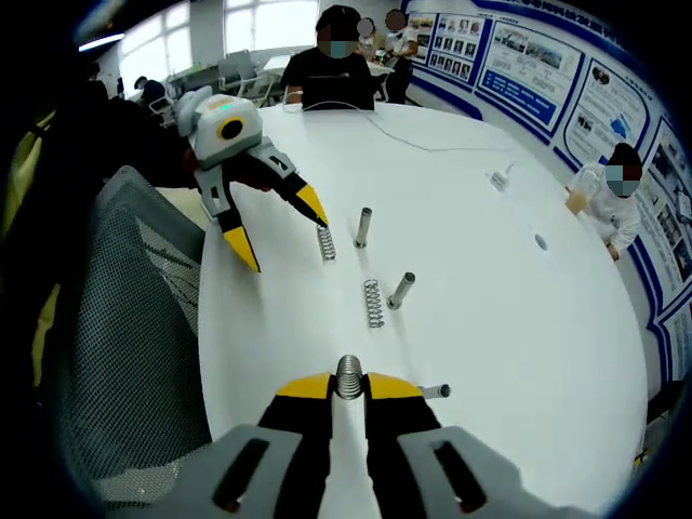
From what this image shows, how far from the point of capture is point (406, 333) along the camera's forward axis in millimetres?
233

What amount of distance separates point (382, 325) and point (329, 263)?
0.319ft

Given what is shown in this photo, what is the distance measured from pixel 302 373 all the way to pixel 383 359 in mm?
82

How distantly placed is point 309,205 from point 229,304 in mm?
142

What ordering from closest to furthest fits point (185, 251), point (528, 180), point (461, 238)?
point (185, 251), point (461, 238), point (528, 180)

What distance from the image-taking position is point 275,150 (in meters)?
0.22

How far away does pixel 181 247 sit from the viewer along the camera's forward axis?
25.4 cm

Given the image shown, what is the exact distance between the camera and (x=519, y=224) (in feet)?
1.21

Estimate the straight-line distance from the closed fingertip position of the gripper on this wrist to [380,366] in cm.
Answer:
9.7

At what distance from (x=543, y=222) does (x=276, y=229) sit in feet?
1.90

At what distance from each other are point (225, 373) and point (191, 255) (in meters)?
0.18

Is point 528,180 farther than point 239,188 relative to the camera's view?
Yes

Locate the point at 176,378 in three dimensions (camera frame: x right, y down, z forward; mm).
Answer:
(-197, 127, 181)

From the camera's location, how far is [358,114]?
568 mm

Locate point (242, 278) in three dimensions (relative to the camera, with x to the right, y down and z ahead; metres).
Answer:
(-0.127, 0.013, 0.251)

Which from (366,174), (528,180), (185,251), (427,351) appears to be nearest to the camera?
(427,351)

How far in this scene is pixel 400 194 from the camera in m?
0.36

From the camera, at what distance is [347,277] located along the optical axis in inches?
10.43

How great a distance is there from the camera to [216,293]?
0.777ft

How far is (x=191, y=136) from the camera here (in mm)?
158

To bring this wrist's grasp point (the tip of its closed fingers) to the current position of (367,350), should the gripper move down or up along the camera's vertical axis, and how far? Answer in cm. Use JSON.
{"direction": "down", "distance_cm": 2.3}

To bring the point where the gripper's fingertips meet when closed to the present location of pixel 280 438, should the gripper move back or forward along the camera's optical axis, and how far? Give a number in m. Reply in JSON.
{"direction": "back", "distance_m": 0.075}

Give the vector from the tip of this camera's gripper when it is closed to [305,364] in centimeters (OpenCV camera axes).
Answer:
(-4.7, 3.4, 8.1)

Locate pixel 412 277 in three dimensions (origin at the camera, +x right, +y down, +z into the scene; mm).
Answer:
(58, 9, 205)

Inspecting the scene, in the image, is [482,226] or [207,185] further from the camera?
[482,226]

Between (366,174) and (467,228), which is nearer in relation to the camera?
(467,228)

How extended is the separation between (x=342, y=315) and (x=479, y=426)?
0.676ft
